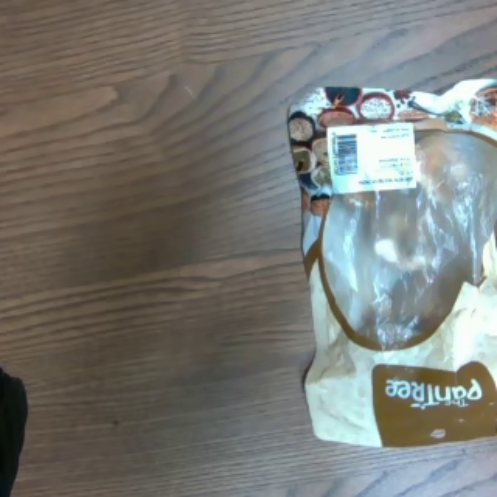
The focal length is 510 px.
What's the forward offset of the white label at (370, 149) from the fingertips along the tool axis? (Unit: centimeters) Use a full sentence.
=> The forward offset of the white label at (370, 149) from the gripper's fingertips along the gripper's axis is 20 cm.
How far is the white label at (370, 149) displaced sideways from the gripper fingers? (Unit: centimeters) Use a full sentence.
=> In the left-right direction, the white label at (370, 149) is displaced from the claw by 6 cm to the right.
